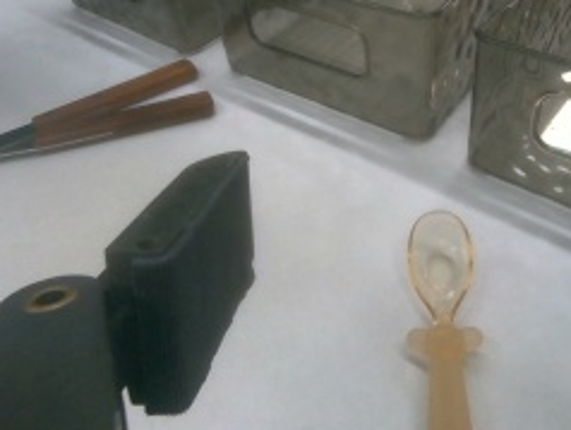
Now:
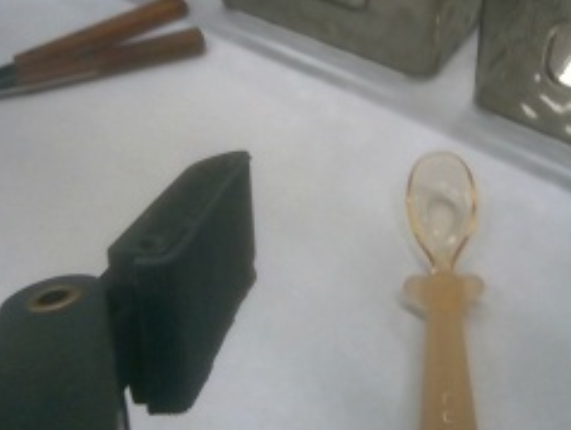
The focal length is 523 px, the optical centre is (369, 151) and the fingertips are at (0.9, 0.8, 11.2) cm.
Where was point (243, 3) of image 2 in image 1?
[250, 68]
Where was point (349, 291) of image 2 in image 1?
[354, 344]
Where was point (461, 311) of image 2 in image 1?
[462, 361]
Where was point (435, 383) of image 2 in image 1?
out of view
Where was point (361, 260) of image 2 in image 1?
[365, 314]
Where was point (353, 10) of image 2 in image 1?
[355, 77]
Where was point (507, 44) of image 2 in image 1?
[497, 108]
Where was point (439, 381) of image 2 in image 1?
[443, 429]
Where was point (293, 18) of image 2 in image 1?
[298, 83]
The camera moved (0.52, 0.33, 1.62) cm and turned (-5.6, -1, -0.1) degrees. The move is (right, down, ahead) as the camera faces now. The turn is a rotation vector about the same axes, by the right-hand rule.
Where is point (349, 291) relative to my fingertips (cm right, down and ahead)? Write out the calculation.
Same point in image 1: (354, 344)
Lens distortion: small
Without the rotation = (354, 344) rotated by (5.6, 1, 0.1) degrees = (363, 288)
Disparity in x = 363 − 349 = 14 px
Pixels from centre = 363 − 369 = -6 px
Depth = (focal length × move right − pixels from centre × move ahead) / disparity = (523 × 0.52 − (-6) × 1.62) / 14 = (271.96 − (-9.72)) / 14 = 281.68 / 14 = 20.1 cm
Right of the camera = (x − centre x) × depth / focal length = (349 − 369) × 20.1 / 523 = -0.8 cm
Down from the camera = (y − centre y) × depth / focal length = (291 − 151) × 20.1 / 523 = 5.4 cm
From the fingertips = (right, down, depth) − fingertips = (-0.8, 5.4, 20.1) − (0.9, 0.8, 11.2) = (-1.7, 4.6, 8.9) cm
Between the fingers? no
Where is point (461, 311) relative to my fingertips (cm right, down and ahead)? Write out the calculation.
Same point in image 1: (462, 361)
Lens distortion: small
Without the rotation = (462, 361) rotated by (5.6, 1, 0.1) degrees = (468, 304)
Disparity in x = 468 − 461 = 7 px, too small to triangulate
Estimated depth ≈ 17.4 cm
Right of the camera = (x − centre x) × depth / focal length = (461 − 369) × 17.4 / 523 = 3.1 cm
Down from the camera = (y − centre y) × depth / focal length = (311 − 151) × 17.4 / 523 = 5.3 cm
From the fingertips = (right, down, depth) − fingertips = (3.1, 5.3, 17.4) − (0.9, 0.8, 11.2) = (2.2, 4.5, 6.2) cm
Between the fingers? no
